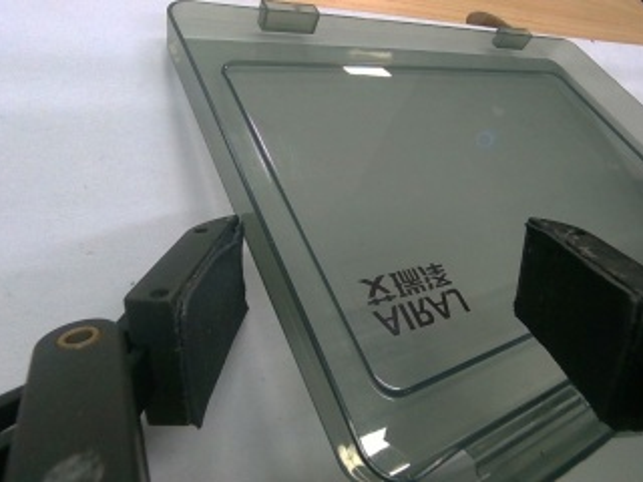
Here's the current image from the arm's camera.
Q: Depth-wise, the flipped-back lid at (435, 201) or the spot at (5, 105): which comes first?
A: the spot at (5, 105)
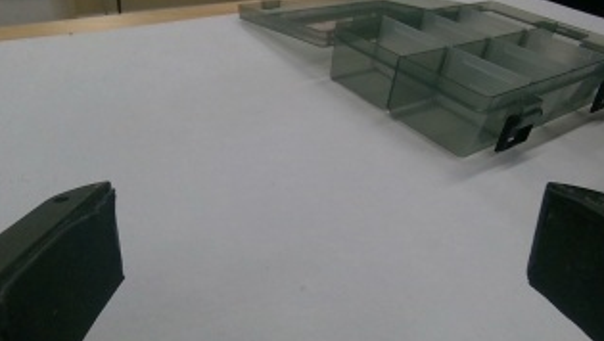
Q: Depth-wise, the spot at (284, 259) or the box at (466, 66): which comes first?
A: the spot at (284, 259)
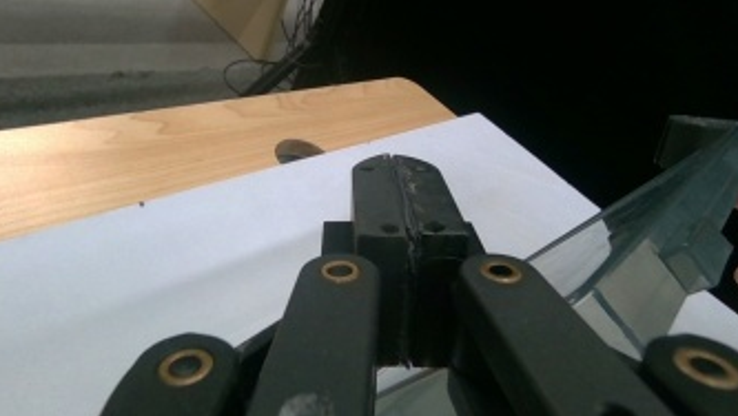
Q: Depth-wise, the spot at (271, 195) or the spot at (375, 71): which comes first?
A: the spot at (271, 195)
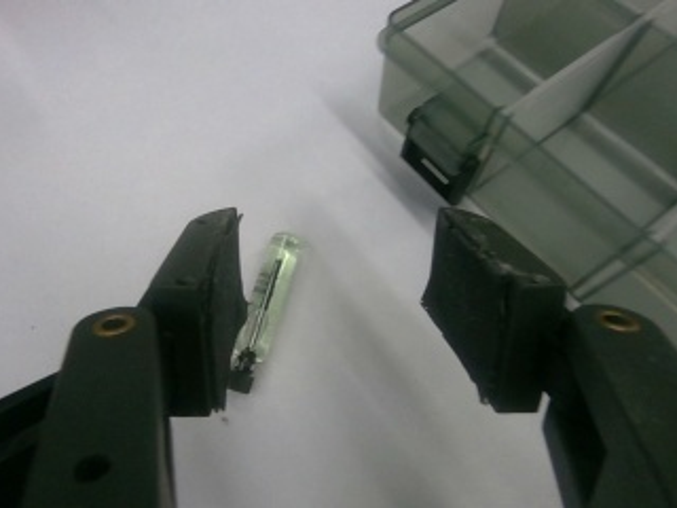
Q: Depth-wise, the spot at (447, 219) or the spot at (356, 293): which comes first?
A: the spot at (447, 219)
